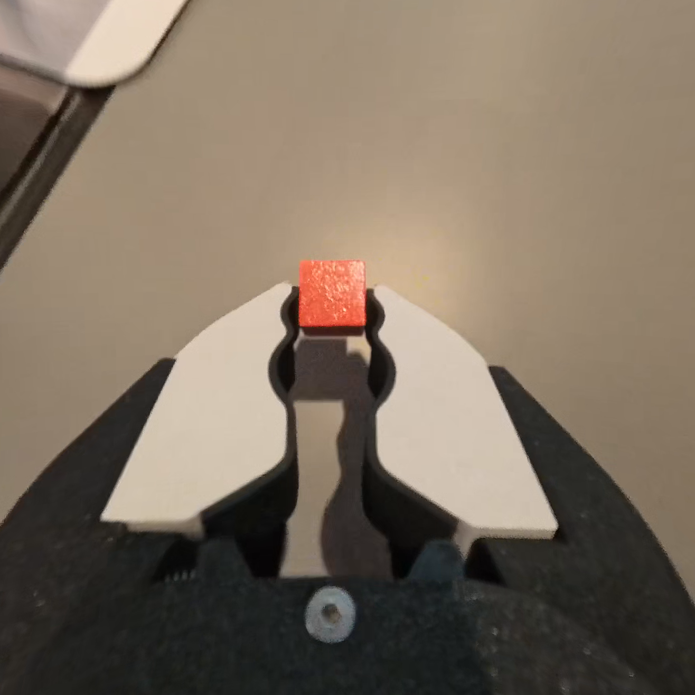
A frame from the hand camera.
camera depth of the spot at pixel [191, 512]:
6.5 centimeters
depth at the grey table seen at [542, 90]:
21.0 centimeters
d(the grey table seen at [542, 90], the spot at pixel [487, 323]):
12.9 centimeters
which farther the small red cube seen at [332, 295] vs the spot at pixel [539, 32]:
the spot at pixel [539, 32]
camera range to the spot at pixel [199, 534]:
6.4 centimeters
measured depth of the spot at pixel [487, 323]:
18.5 centimeters
